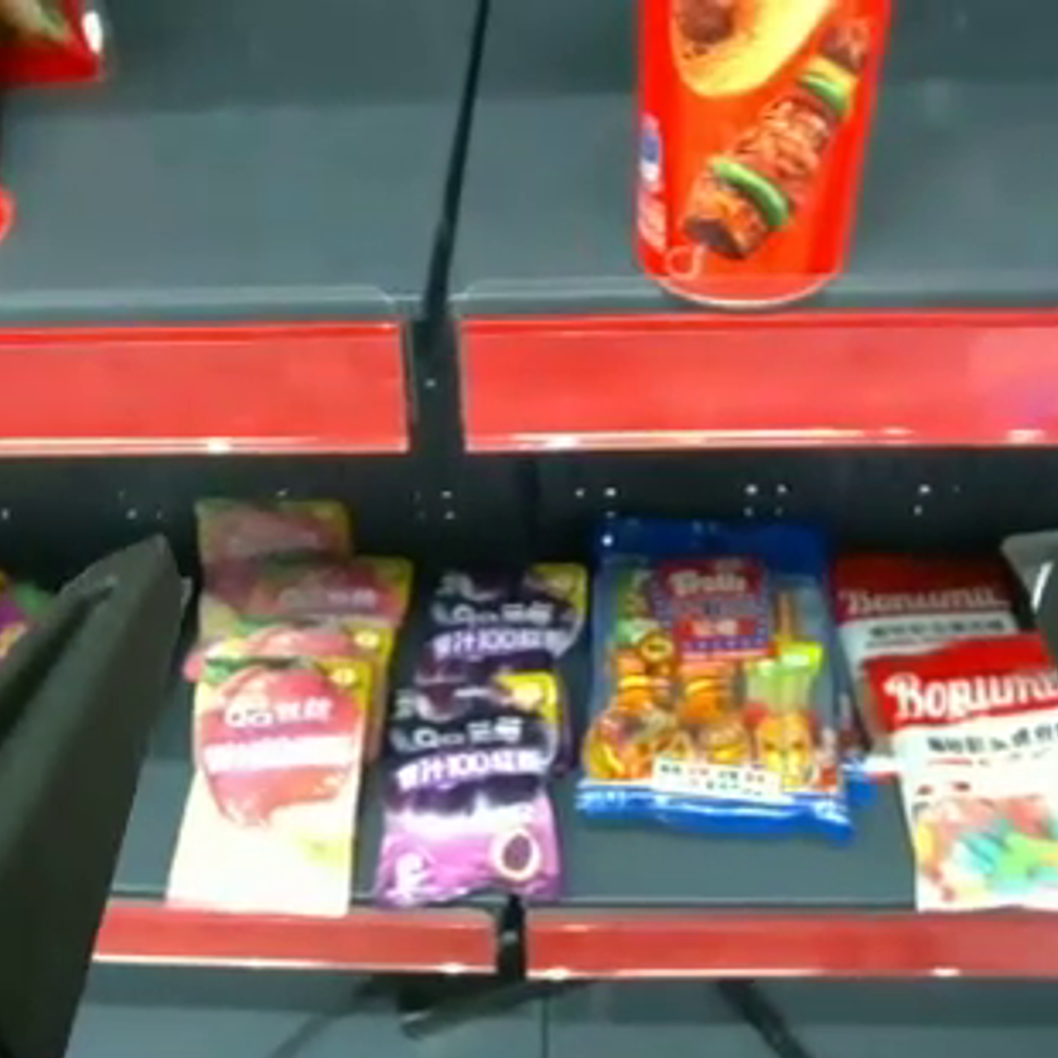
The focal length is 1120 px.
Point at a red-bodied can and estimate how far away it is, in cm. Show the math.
Pixel: (759, 66)
Edge pixels: (638, 149), (860, 155)
Apparent size = √((860 − 638)² + (155 − 149)²) = 222 px
True size ≈ 6.0 cm
Distance from the camera = focal length × true size ÷ apparent size = 1120 × 6.0 ÷ 222 = 30.3 cm
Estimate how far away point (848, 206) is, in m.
0.313
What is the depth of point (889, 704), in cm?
68.6
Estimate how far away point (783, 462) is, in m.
0.773
